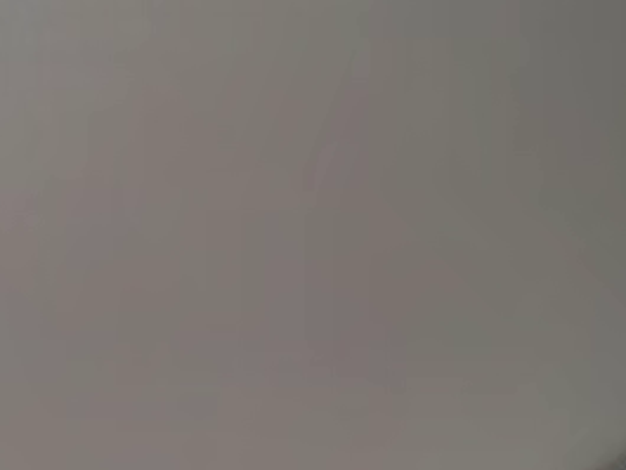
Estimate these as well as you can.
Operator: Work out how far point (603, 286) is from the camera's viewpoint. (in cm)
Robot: about 47.8 centimeters
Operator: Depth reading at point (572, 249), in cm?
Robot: about 46.2 centimeters
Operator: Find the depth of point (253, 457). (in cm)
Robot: about 37.1 centimeters
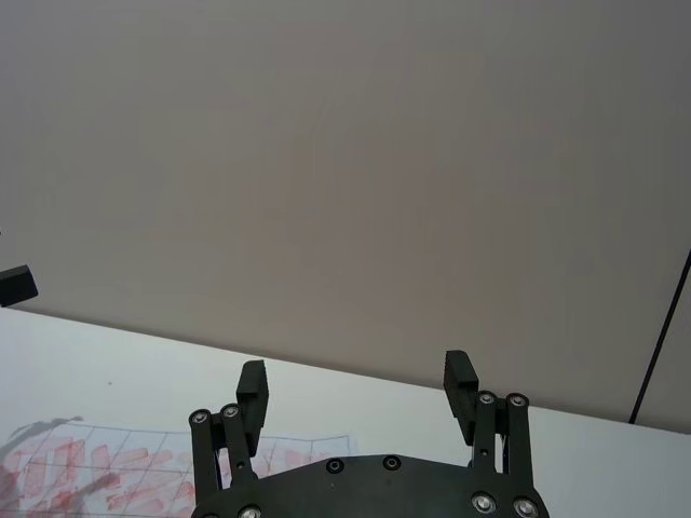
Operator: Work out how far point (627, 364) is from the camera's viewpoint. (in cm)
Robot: about 36.1 centimeters
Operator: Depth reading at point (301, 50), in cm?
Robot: about 33.9 centimeters
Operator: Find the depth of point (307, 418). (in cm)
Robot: about 39.0 centimeters
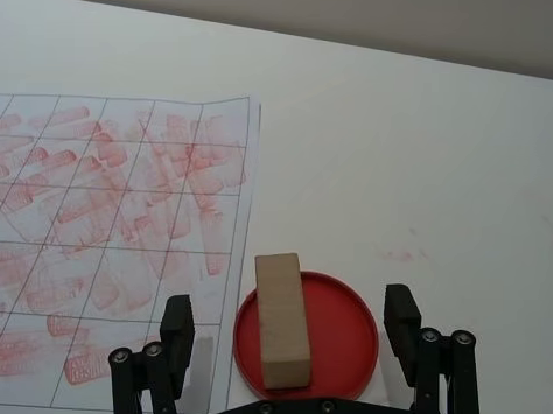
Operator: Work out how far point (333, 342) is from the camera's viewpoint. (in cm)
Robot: about 20.9 centimeters
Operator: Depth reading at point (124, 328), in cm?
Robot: about 22.1 centimeters
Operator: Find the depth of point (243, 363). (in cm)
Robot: about 20.4 centimeters
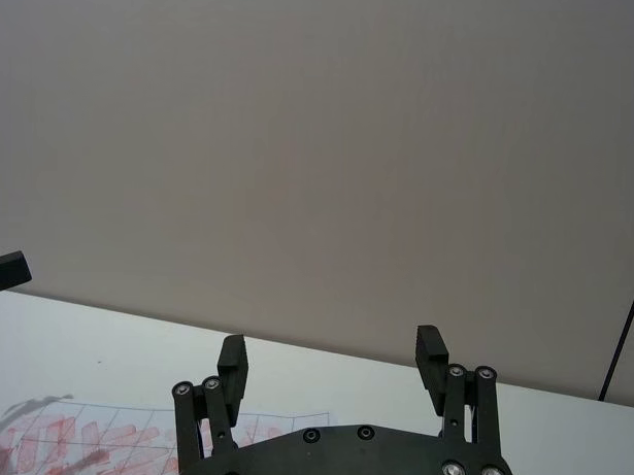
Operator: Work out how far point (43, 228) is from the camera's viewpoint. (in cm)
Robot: about 51.1 centimeters
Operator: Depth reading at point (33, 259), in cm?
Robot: about 53.8 centimeters
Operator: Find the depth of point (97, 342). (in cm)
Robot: about 44.1 centimeters
